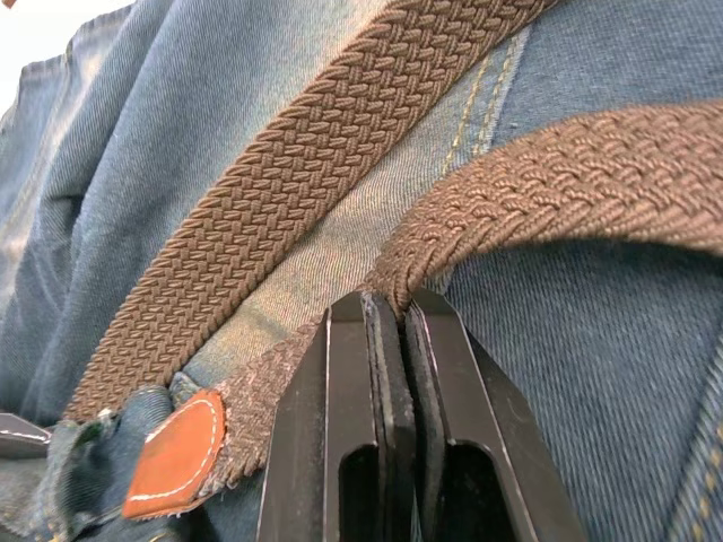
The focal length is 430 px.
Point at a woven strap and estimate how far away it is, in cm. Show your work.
Location: (312, 153)
Edges: (249, 146), (320, 218)
Span in pixels = √((320 − 249)² + (218 − 146)²) = 101 px
Physical span ≈ 3.0 cm
Distance = focal length × physical span ÷ span in pixels = 430 × 3.0 ÷ 101 = 12.8 cm
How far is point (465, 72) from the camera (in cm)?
11.3
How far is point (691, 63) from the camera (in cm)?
8.3
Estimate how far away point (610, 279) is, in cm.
8.4
